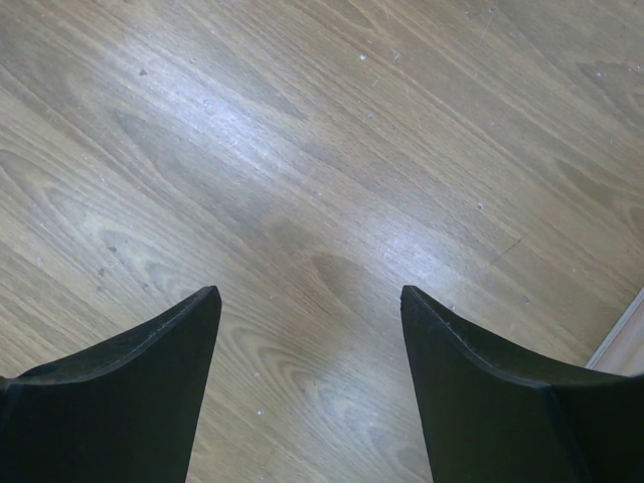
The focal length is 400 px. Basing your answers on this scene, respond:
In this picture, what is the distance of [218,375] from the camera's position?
25.4cm

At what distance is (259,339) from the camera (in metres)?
0.253

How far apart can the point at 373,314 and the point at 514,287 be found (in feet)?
0.303

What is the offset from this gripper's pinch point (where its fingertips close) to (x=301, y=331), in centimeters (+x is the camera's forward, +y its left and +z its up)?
(10.4, 0.9, -3.7)

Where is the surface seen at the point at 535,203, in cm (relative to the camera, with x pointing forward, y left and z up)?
(25.2, -13.5, 2.6)

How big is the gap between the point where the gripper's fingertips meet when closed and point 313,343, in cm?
11.3

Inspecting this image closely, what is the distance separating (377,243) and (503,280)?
0.277 ft

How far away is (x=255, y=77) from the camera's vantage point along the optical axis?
0.823ft

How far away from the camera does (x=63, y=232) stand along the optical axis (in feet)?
0.828

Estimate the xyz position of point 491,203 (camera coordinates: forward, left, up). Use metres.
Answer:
(0.252, -0.107, 0.025)

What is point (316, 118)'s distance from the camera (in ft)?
0.824

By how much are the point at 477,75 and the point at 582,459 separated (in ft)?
0.818

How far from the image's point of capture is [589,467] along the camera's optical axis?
0.050 m

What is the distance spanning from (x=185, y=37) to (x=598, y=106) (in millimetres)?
268

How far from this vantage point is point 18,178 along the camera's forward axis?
25.2 centimetres

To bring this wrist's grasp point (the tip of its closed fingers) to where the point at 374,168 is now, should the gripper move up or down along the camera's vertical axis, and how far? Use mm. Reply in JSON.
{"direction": "up", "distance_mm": 67}

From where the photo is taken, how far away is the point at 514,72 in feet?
0.822

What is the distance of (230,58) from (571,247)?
0.818 ft

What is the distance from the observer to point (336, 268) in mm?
253

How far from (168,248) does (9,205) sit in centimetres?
10.7

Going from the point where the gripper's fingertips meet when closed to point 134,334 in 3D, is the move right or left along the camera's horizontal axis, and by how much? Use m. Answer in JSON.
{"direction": "left", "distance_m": 0.042}

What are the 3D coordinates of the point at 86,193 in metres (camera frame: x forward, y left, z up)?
(0.252, 0.154, 0.032)
